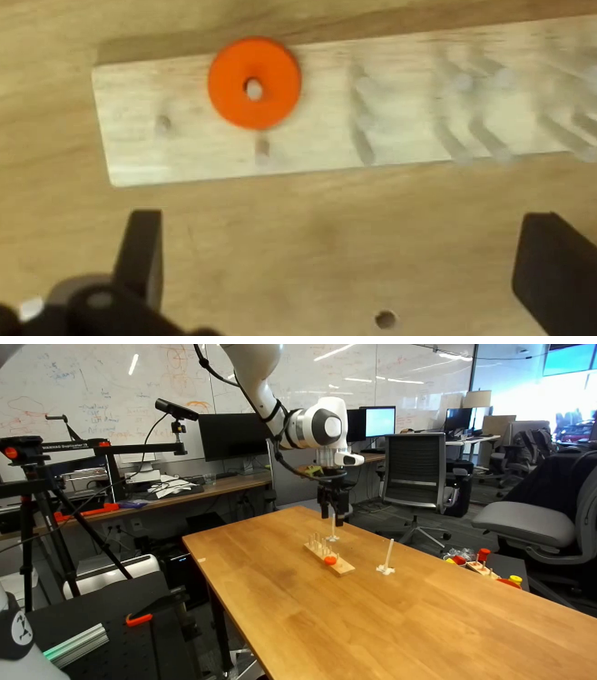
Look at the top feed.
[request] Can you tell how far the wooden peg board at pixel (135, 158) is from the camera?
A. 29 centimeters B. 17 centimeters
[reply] A. 29 centimeters
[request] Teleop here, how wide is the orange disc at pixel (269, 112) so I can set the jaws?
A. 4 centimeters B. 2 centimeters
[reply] A. 4 centimeters
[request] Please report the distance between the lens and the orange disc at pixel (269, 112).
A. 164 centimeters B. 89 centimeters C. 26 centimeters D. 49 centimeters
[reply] C. 26 centimeters
